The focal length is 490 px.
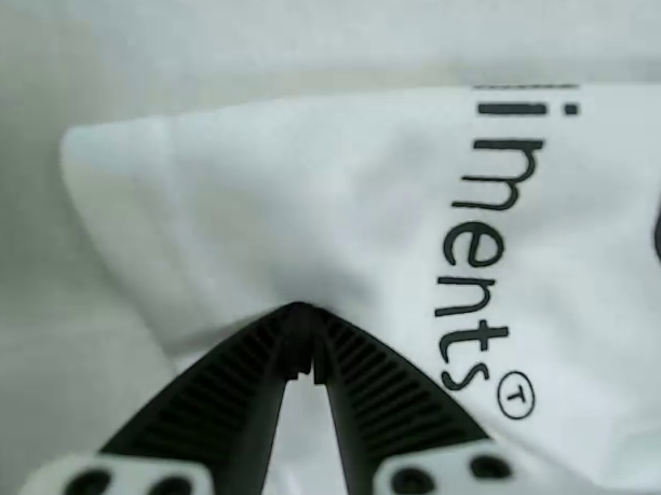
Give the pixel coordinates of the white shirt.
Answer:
[314,201]

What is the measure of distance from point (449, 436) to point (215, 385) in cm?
5.2

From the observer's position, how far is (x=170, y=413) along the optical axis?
0.10m

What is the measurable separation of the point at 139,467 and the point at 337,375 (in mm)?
48

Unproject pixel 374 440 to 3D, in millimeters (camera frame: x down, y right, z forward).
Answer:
(39, 9, 98)

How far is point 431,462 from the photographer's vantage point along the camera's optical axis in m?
0.09

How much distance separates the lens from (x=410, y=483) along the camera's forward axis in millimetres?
86

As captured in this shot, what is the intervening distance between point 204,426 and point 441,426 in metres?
0.05

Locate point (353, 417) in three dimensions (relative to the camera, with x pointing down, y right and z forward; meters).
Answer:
(0.037, 0.005, 0.105)

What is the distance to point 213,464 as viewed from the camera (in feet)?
0.31

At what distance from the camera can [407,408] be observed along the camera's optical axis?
0.11 m

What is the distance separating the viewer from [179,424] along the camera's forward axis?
0.10 meters

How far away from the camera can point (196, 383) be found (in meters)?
0.11

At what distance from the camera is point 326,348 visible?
127 mm
